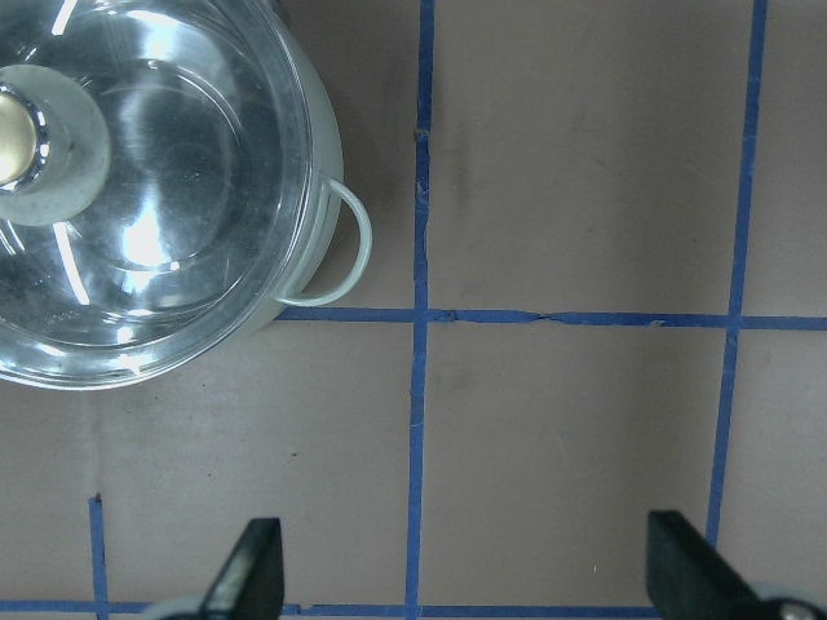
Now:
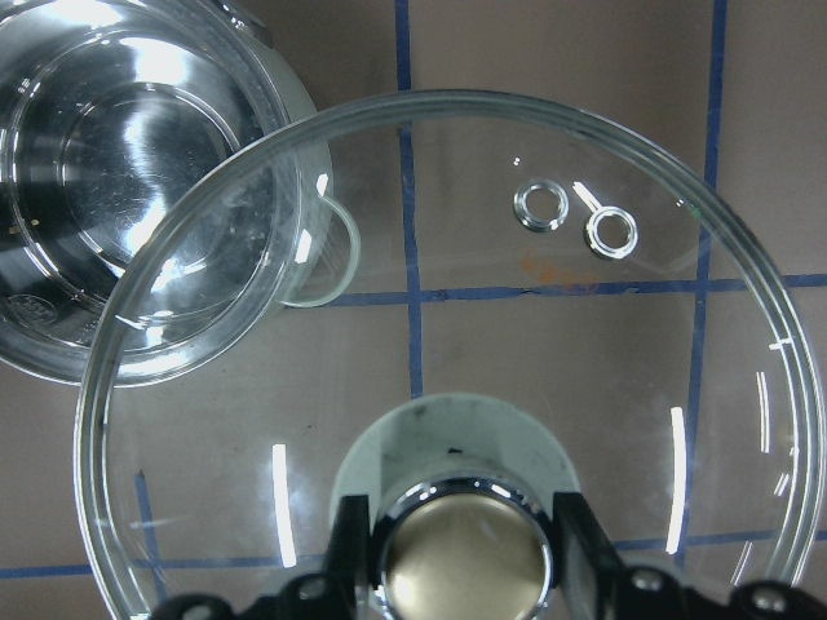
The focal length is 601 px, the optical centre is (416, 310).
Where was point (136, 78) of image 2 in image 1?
[138, 54]
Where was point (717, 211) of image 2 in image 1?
moved
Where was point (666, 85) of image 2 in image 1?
[700, 107]
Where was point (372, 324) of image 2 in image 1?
[373, 343]
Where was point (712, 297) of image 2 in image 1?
[744, 335]
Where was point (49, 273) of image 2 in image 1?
[15, 252]
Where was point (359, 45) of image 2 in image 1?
[380, 43]
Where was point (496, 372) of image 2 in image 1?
[506, 405]
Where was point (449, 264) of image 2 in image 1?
[460, 281]
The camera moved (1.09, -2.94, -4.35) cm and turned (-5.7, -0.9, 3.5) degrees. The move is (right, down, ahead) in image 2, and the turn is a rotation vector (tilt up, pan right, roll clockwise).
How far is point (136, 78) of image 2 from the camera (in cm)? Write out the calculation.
In image 1: (138, 54)
Lens distortion: small
Corrected for the turn = (138, 54) rotated by (5.7, 0.9, -3.5) degrees = (119, 1)
Disparity in y = 1 - 78 = -77 px
Pixels from centre = 1 - 310 = -309 px
Depth = (focal length * move down - pixels from centre * move ahead) / disparity = (601 * (-2.94) - (-309) * (-4.35)) / (-77) = (-1766.94 - 1344.15) / (-77) = -3111.09 / (-77) = 40.4 cm
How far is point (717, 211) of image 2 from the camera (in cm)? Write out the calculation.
In image 1: it moved, so can't triangulate
Depth ~ 19.4 cm
